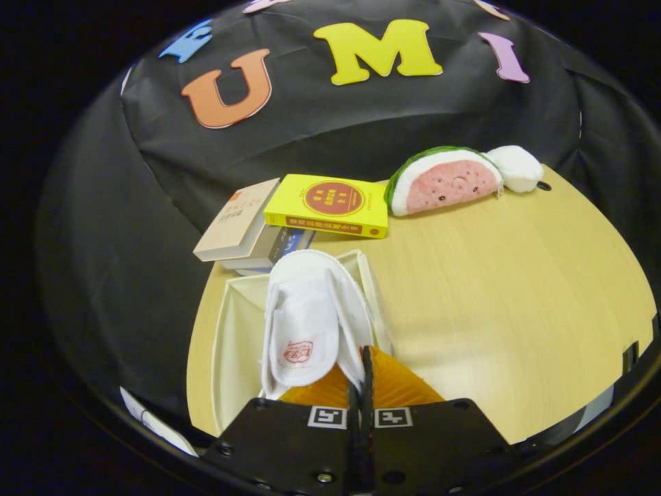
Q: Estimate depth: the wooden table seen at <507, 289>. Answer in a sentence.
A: The wooden table seen at <507, 289> has a depth from the camera of 27.7 centimeters.
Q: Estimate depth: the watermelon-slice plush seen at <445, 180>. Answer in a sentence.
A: The watermelon-slice plush seen at <445, 180> has a depth from the camera of 40.6 centimeters.
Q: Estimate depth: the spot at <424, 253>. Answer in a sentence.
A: The spot at <424, 253> has a depth from the camera of 40.4 centimeters.
